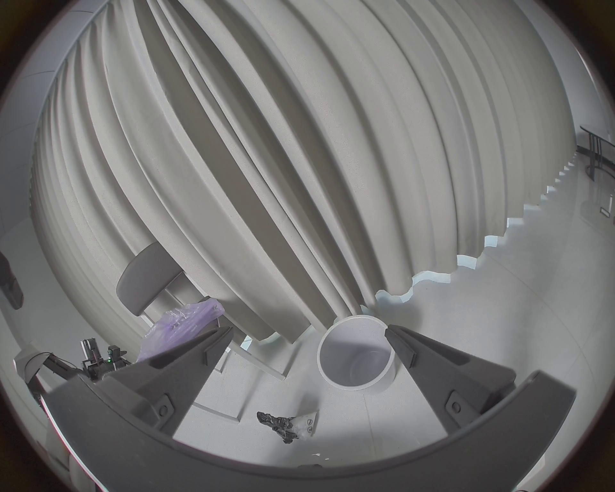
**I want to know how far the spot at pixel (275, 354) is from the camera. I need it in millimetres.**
Roughly 814 millimeters.

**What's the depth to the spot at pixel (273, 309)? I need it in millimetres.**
I'd say 716 millimeters.

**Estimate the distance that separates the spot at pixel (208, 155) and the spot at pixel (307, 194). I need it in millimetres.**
My estimate is 320 millimeters.

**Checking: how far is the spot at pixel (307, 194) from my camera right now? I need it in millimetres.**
Its depth is about 513 millimeters.

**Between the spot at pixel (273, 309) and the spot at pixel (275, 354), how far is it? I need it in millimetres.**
That's roughly 329 millimeters.

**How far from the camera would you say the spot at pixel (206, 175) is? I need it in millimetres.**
Roughly 412 millimeters.

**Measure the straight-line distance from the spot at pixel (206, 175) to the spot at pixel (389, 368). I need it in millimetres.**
They're about 724 millimeters apart.

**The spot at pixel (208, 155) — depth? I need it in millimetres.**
Close to 384 millimeters.

